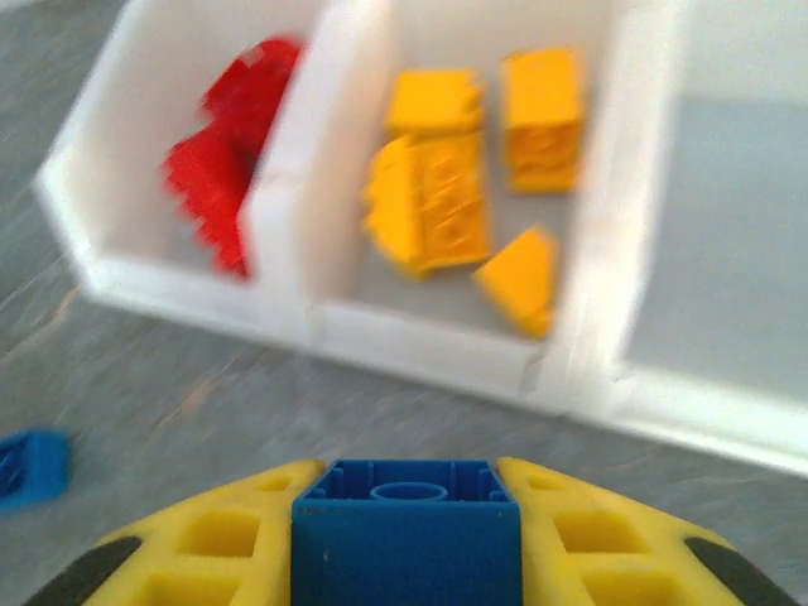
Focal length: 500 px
what's the camera-frame offset from the small yellow-orange studded plastic brick @ (518, 278) to the yellow brick @ (543, 106) (left/right, up/down, forward/back)?
A) 12 mm right, 73 mm down, 6 mm forward
B) 12 mm right, 73 mm up, 6 mm forward
Answer:
B
Is the measured width of the yellow brick @ (543, 106) below 70 mm?
A) No
B) Yes
Answer:
B
camera-relative depth of the blue lego @ (422, 533) versus the yellow brick @ (543, 106): farther or closer?
A) closer
B) farther
Answer:
A
To get the yellow brick @ (543, 106) onto the blue lego @ (422, 533), is the required image direction down or up?
A) down
B) up
Answer:
A
